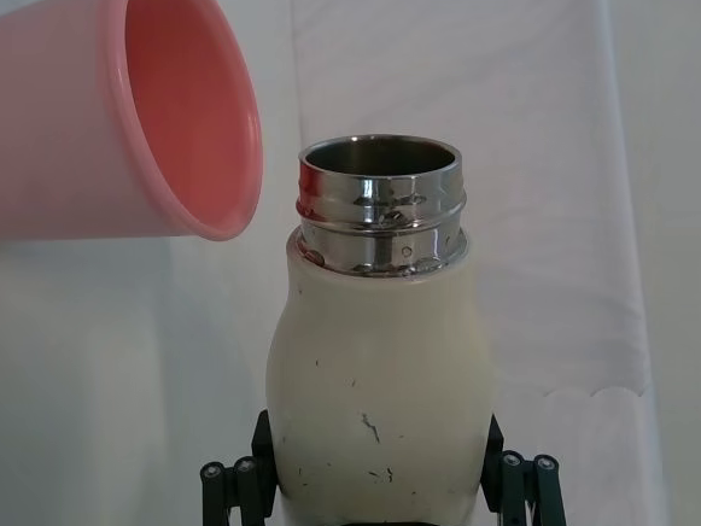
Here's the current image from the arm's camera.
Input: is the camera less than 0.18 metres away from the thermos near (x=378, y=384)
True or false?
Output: true
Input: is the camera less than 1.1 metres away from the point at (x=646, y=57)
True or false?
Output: true
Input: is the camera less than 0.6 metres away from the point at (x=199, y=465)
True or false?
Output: true
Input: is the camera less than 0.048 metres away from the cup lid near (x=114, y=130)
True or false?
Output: false
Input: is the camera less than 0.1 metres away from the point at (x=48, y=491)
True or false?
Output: false
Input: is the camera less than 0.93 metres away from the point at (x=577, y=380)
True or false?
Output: true
